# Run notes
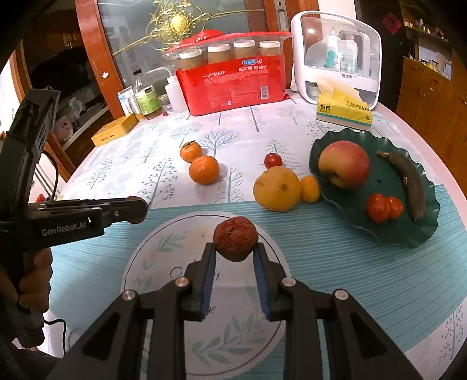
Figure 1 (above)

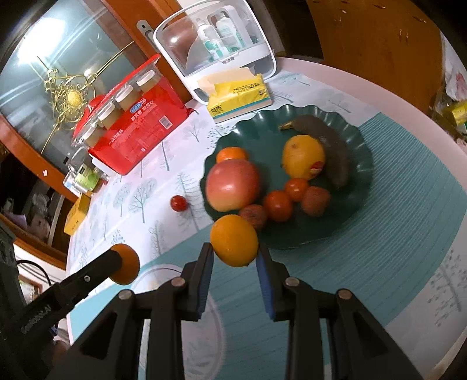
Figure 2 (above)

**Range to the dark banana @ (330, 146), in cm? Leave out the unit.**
18.8

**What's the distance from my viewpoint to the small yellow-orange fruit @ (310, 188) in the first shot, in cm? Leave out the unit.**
19.8

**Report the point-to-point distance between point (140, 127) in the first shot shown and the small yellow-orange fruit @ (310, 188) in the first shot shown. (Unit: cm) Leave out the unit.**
58.2

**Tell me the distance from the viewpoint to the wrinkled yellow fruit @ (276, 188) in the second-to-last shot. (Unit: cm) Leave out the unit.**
18.4

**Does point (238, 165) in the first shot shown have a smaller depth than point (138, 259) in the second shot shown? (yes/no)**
no

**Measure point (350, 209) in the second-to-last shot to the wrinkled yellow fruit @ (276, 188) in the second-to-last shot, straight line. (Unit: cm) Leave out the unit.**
10.1

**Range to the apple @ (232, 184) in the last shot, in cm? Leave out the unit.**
19.1

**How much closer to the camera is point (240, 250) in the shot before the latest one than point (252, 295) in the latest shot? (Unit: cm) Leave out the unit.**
6.8

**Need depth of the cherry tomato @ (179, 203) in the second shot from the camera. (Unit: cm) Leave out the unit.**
27.2

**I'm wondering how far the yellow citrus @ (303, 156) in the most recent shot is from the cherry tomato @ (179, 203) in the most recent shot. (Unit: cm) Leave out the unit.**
19.4

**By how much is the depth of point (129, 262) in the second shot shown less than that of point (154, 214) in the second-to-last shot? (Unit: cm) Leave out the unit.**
11.4

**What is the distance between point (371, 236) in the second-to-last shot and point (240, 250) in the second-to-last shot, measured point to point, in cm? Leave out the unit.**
17.4

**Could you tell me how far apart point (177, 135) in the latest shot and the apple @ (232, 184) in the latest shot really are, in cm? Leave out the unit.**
32.7

